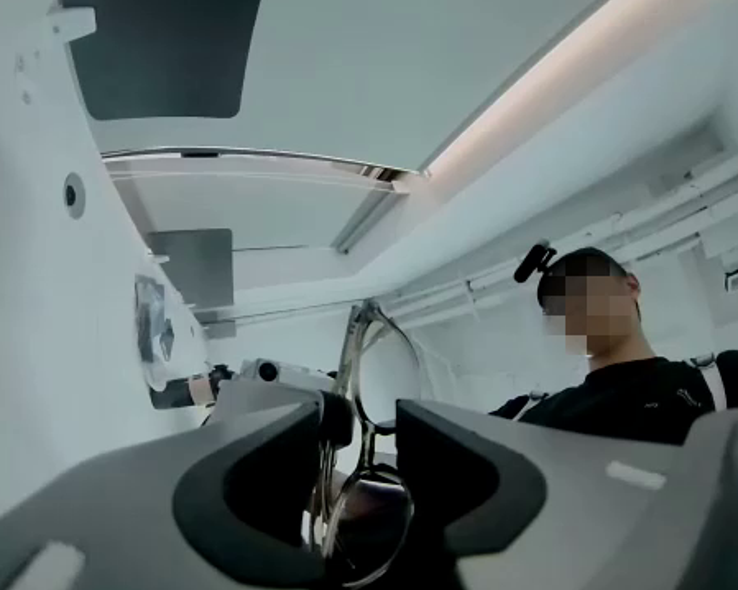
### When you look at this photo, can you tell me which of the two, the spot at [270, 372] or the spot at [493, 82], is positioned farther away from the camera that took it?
The spot at [493, 82] is further away.

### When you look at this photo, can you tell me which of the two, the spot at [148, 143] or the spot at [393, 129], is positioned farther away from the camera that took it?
The spot at [393, 129] is further away.

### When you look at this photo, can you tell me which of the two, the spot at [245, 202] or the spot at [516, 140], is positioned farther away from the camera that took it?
The spot at [245, 202] is further away.

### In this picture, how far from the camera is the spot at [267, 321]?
That's 255.8 cm.

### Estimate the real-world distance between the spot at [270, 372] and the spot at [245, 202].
approx 94.2 cm

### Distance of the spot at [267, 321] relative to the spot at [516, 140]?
Approximately 259.9 cm.

